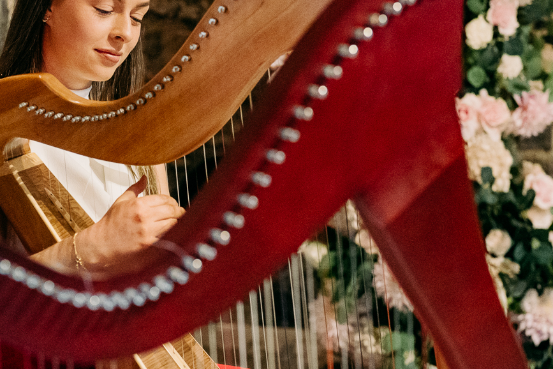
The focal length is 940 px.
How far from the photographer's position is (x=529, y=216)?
10.4 feet

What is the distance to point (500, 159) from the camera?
3085 millimetres

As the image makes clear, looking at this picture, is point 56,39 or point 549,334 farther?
point 549,334

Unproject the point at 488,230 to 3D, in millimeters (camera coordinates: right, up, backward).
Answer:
(697, -154, -3173)

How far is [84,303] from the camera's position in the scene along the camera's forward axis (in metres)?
0.65

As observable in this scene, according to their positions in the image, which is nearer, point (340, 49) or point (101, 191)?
point (340, 49)

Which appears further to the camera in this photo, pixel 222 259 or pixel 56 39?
pixel 56 39

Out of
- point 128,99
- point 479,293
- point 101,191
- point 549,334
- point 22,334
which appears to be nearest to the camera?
point 22,334

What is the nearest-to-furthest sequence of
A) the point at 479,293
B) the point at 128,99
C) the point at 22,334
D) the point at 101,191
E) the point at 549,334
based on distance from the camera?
the point at 22,334
the point at 479,293
the point at 128,99
the point at 101,191
the point at 549,334

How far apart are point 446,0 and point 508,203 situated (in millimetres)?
2566

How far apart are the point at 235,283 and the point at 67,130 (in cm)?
55

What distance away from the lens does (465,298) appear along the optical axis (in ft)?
2.50

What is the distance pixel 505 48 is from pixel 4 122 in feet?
7.25

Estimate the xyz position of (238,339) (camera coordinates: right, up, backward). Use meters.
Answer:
(-0.12, -0.47, -2.83)

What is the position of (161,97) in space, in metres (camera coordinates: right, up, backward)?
(-0.13, 0.10, -1.07)

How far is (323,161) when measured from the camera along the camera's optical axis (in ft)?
2.25

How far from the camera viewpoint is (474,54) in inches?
124

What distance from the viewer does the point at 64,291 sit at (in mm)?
647

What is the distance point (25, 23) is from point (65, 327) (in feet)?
3.70

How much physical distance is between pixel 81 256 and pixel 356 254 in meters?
1.66

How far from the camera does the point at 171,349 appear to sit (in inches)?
54.4

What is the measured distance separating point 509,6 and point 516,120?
359 millimetres

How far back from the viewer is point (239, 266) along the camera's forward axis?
0.68 metres
